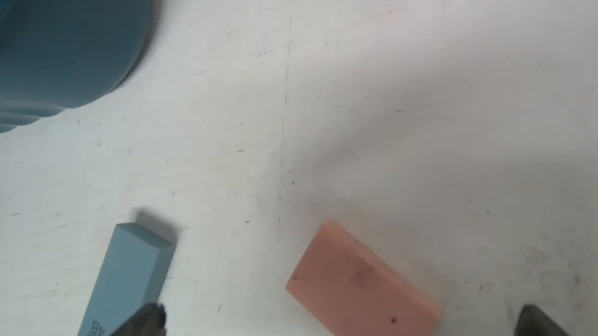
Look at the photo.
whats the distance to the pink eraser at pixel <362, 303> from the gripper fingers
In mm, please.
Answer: 22 mm
